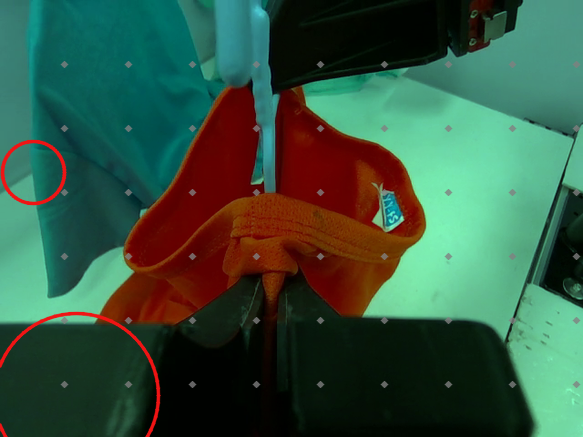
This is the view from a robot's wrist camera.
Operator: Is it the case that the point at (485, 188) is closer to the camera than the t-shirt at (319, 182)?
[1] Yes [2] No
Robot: [2]
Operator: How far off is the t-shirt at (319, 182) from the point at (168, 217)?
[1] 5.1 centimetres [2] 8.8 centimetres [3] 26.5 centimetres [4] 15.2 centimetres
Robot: [2]
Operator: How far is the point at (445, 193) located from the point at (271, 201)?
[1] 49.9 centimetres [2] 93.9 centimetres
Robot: [1]
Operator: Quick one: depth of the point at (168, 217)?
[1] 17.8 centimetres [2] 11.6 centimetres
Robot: [1]
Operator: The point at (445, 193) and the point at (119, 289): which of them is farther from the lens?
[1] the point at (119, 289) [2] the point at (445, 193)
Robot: [2]
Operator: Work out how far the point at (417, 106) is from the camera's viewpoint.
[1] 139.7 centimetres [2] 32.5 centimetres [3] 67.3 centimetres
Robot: [3]
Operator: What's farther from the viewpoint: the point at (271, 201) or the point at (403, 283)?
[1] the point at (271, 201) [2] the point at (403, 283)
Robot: [2]
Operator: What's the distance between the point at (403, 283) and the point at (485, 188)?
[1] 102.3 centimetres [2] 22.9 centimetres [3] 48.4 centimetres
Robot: [2]
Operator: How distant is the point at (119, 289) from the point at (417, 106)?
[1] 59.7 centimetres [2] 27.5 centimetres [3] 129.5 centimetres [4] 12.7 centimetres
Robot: [1]
